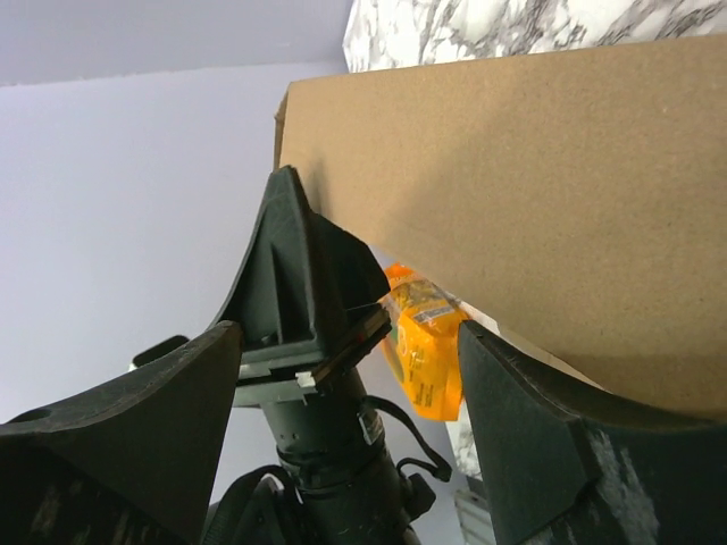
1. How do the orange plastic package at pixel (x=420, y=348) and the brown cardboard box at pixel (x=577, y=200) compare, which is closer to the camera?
The brown cardboard box
